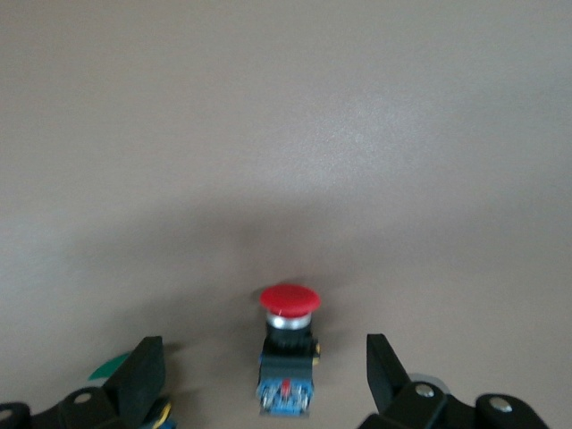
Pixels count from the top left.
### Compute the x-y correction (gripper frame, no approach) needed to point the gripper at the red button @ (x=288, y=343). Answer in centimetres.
Right by 1.1 cm; down by 3.2 cm

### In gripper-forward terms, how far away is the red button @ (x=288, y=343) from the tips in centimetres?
~6.2 cm

